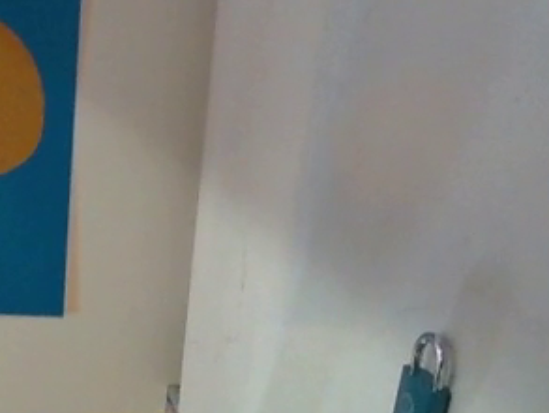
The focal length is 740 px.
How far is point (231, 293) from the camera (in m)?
0.599
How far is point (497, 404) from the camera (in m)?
0.243
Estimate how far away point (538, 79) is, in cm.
23.1
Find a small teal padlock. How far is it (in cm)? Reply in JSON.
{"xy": [424, 395], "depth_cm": 27.4}
